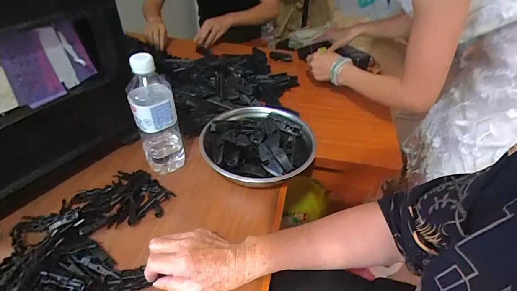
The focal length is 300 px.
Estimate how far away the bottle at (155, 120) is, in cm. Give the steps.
Opposite edges: (138, 52), (169, 173)
Actual size ≈ 20.2 cm
Size in pixels = √((169 - 138)² + (173 - 52)²) = 125 px
Distance from the camera = focal length · actual size / size in pixels = 300 · 20.2 / 125 = 48.5 cm
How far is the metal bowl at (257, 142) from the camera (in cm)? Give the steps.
Opposite edges: (199, 146), (316, 146)
Actual size ≈ 21.7 cm
Size in pixels = 316 - 199 = 117 px
Distance from the camera = focal length · actual size / size in pixels = 300 · 21.7 / 117 = 55.6 cm
